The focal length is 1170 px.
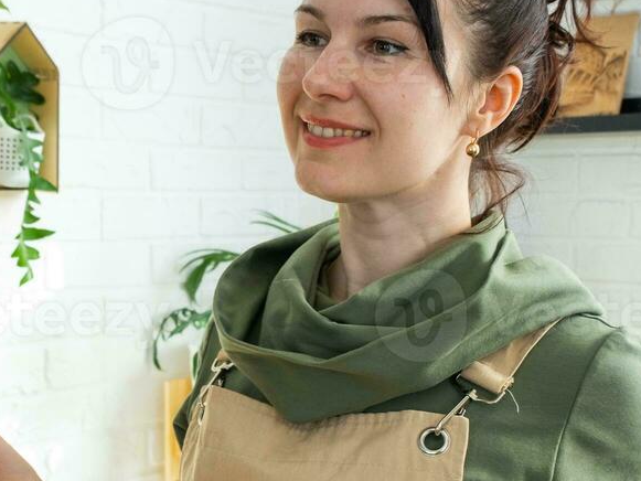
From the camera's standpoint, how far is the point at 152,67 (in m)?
2.21

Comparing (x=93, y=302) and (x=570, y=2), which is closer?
(x=570, y=2)

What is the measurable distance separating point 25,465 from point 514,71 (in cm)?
62

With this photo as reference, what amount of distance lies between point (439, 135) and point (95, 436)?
123 cm

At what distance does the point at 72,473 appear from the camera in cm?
207

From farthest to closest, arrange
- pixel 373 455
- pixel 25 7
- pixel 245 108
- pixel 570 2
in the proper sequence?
pixel 245 108 > pixel 25 7 > pixel 570 2 > pixel 373 455

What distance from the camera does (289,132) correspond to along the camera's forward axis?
1146mm

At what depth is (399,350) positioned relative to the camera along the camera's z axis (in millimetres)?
1041

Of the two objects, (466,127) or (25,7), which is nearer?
(466,127)

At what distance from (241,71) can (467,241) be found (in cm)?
137

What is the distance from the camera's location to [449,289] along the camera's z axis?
3.55 ft

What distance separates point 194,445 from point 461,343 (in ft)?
1.06

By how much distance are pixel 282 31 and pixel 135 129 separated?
1.55ft

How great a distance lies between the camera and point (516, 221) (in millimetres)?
2575

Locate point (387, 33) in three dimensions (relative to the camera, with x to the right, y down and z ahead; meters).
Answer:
(0.06, -0.19, 1.09)

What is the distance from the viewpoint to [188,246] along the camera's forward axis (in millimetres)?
2287

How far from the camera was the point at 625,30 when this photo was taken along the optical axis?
2.38 meters

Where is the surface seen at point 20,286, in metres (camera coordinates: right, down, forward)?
(-0.52, 0.08, 1.98)

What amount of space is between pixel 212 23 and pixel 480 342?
4.71 ft

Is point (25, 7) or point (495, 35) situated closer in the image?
point (495, 35)

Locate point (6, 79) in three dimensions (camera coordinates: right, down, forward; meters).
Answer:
(-0.52, -0.26, 1.91)

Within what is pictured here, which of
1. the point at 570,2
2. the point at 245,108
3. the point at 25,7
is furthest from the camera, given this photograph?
the point at 245,108

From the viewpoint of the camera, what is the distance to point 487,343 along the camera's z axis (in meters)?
1.03
